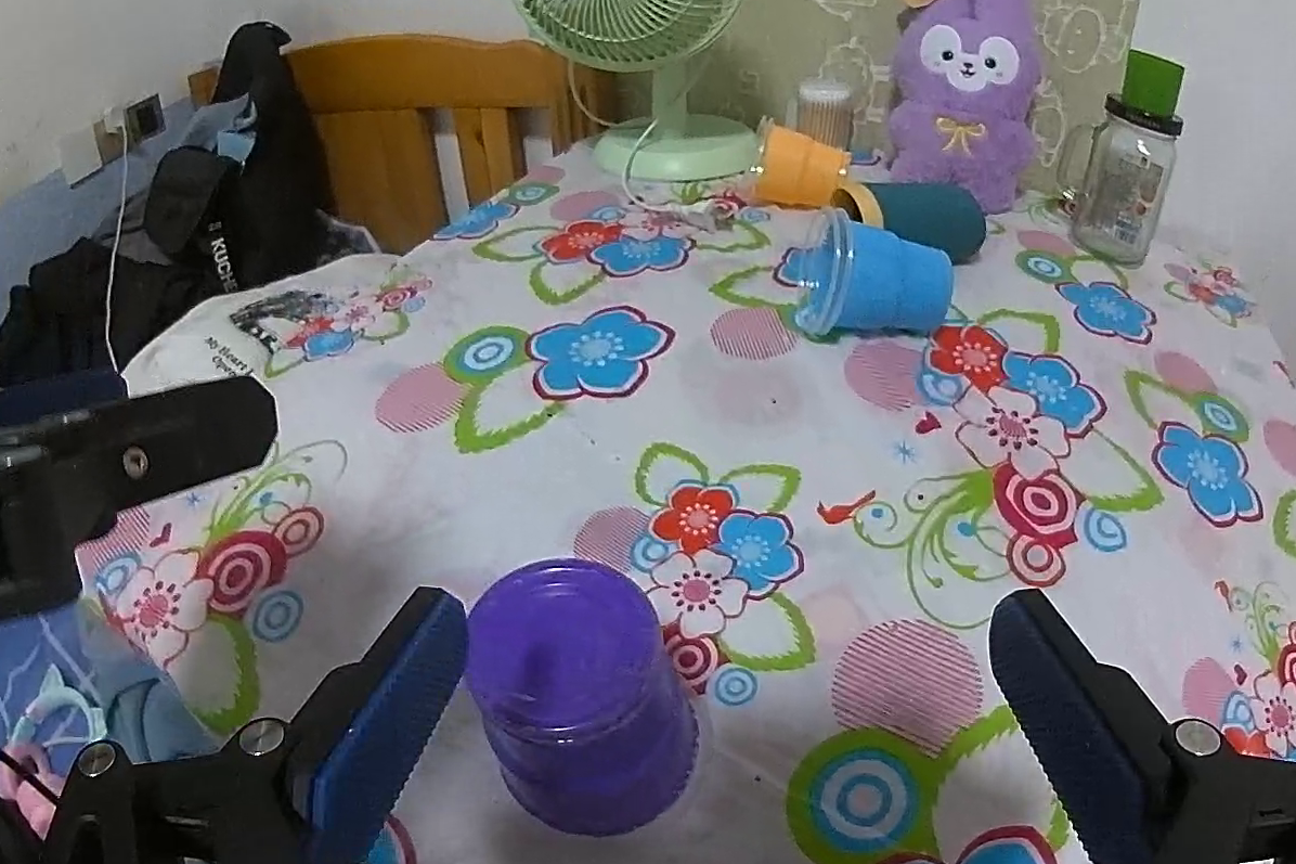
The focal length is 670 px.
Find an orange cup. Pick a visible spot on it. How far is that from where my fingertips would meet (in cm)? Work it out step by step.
Where the fingertips would meet: at (732, 592), depth ≈ 12.9 cm
Orange cup: at (795, 168), depth ≈ 51.6 cm
Forward = object depth − fingertip depth = 51.6 − 12.9 = 38.7 cm
Right of the fingertips ≈ 5.5 cm
Down from the fingertips ≈ -23.2 cm
Distance = √(forward² + right² + down²) = √(38.7² + 5.5² + (-23.2)²) = 45.5 cm
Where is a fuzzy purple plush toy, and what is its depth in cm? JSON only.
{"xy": [970, 65], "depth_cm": 51.4}
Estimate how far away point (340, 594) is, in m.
0.251
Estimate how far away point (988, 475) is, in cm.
31.3
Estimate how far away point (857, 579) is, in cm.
26.9
